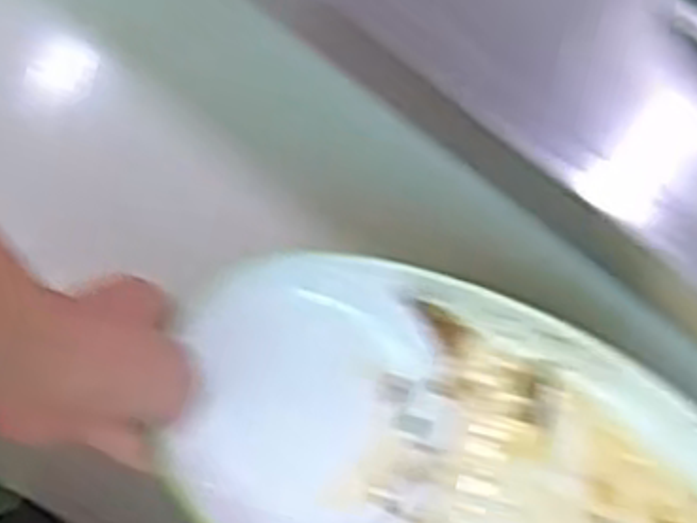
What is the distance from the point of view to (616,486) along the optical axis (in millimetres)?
686

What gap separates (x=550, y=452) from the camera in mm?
670

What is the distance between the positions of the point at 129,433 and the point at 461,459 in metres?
0.18

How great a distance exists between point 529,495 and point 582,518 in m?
0.03

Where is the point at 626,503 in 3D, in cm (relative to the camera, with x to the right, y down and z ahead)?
(14.8, 13.0, 68.5)

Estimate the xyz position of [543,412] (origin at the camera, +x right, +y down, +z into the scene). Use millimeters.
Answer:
(102, 80, 673)

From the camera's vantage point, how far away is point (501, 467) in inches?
25.99

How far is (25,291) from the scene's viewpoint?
1.630 feet

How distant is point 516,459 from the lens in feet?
2.18

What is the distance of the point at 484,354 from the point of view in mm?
669

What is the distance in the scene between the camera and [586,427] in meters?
0.68

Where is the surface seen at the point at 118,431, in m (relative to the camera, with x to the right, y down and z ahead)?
(-0.103, 0.076, 0.561)

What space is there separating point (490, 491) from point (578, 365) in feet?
0.27

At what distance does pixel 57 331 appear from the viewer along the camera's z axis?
1.650ft

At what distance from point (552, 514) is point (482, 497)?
3.9cm

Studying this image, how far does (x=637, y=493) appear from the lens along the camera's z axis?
691 millimetres
